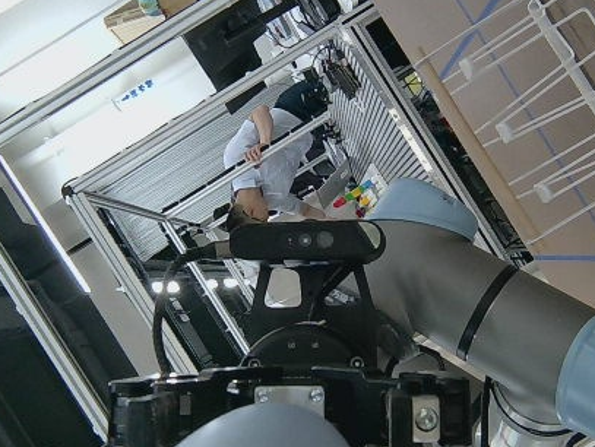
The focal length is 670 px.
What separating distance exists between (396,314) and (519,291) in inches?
3.29

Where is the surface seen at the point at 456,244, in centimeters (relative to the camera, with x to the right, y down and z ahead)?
(11.1, 1.5, 46.4)

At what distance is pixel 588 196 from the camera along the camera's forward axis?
0.94m

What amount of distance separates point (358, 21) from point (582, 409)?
1.79 m

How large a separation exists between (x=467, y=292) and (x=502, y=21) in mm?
574

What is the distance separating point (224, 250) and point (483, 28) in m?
0.72

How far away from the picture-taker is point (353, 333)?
37.4cm

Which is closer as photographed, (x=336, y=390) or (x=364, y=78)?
(x=336, y=390)

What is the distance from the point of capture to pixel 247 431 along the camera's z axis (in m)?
0.17

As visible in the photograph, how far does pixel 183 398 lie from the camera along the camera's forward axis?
27.5cm

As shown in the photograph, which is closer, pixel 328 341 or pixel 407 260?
pixel 328 341

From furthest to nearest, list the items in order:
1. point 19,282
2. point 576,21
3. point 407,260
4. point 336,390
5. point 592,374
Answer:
point 19,282 > point 576,21 > point 407,260 > point 592,374 > point 336,390

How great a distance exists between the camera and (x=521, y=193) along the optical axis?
1.22 meters

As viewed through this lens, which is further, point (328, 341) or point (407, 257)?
point (407, 257)

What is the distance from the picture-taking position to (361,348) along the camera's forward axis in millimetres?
369

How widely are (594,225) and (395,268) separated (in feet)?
2.12

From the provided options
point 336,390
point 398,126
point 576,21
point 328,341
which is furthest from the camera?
point 398,126

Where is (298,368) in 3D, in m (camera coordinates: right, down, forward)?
(0.001, 0.067, 0.308)

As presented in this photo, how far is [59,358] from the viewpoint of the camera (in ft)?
4.52

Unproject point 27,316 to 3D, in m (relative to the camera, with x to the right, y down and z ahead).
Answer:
(-0.545, 0.189, 1.385)

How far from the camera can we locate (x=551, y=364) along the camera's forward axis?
16.54 inches

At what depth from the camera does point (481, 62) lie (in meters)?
1.04

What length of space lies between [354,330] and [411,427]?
0.443 feet
